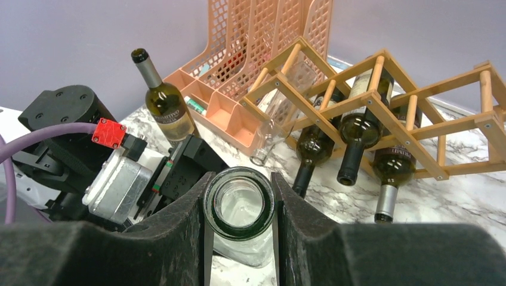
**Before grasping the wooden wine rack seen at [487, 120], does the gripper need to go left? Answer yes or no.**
no

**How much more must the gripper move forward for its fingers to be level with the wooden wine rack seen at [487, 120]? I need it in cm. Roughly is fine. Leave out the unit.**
16

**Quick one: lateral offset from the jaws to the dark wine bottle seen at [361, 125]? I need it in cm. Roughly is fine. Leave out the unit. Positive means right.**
19

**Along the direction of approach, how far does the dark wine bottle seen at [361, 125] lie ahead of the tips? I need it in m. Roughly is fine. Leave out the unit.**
0.22

